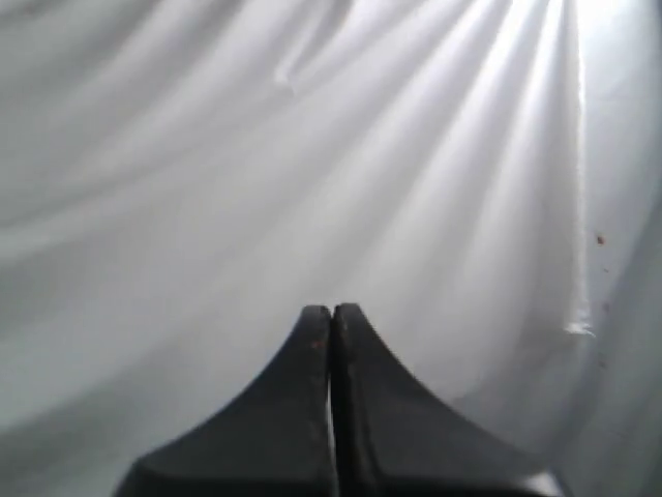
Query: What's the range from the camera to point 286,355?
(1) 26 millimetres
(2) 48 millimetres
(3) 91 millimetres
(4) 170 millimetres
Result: 3
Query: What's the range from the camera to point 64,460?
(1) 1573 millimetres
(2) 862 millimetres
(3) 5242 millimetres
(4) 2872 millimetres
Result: 2
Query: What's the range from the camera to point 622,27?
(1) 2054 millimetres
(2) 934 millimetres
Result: 2
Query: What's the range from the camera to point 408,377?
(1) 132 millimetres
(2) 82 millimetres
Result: 2
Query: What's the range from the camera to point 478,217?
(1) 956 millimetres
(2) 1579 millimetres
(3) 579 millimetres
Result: 1
